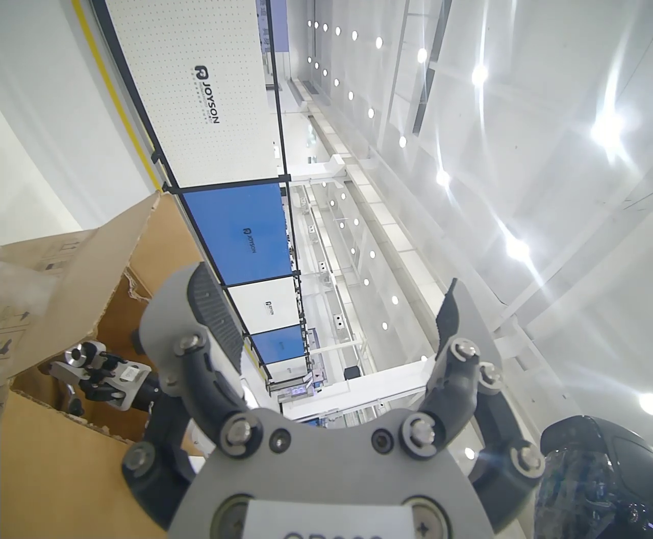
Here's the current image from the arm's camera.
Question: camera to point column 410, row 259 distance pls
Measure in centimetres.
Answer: 710 centimeters

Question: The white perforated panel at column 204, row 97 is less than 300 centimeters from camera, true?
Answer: yep

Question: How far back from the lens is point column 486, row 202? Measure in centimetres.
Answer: 502 centimeters

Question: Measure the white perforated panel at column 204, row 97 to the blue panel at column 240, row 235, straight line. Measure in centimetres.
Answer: 136 centimeters

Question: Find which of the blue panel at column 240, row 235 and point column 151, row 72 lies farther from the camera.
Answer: the blue panel at column 240, row 235

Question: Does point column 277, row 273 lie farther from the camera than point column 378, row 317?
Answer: nope

